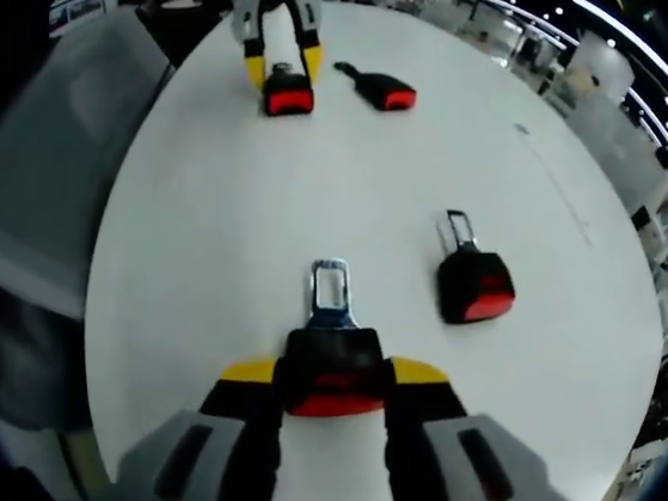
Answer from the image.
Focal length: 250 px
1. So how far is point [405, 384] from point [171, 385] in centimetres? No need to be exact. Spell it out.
Thirteen centimetres
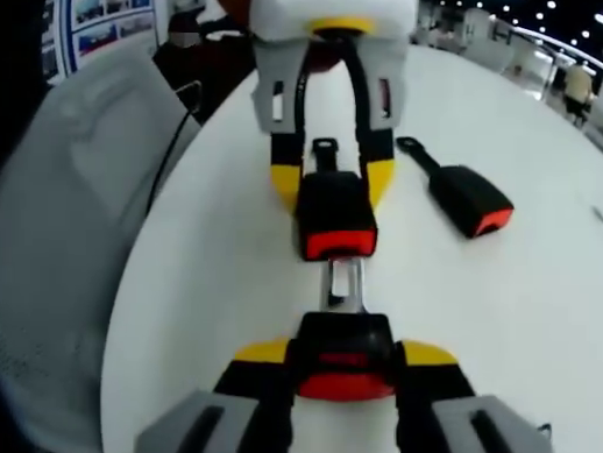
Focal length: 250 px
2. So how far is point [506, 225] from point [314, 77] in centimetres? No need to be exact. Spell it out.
Forty-nine centimetres
